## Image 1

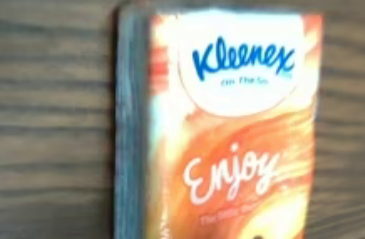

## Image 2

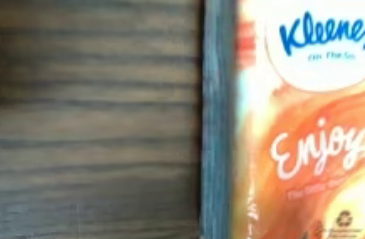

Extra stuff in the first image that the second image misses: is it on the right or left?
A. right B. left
A
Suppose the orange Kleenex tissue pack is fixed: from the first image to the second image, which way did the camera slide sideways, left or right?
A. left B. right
A
